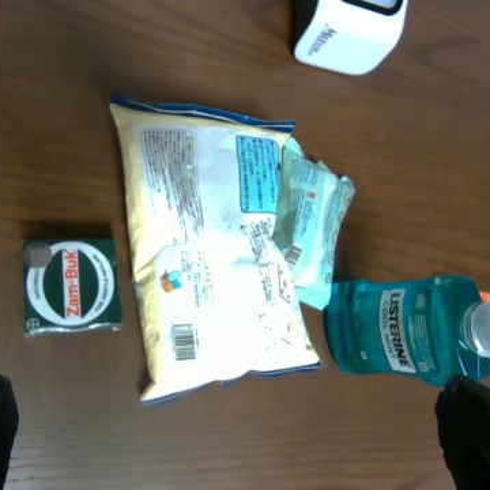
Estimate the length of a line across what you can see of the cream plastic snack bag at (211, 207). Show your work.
Actual size ≈ 19.4 cm
Opposite edges: (201, 107), (230, 379)
Apparent size = √((230 − 201)² + (379 − 107)²) = 274 px
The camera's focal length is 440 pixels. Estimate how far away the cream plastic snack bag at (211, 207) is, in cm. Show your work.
Depth = focal length × actual size / apparent size = 440 × 19.4 / 274 = 31.2 cm
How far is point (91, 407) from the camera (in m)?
0.307
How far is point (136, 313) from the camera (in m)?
0.328
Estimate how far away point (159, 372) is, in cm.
29.9
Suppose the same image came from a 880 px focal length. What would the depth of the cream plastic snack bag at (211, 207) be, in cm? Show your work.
Depth = focal length × actual size / apparent size = 880 × 19.4 / 274 = 62.3 cm
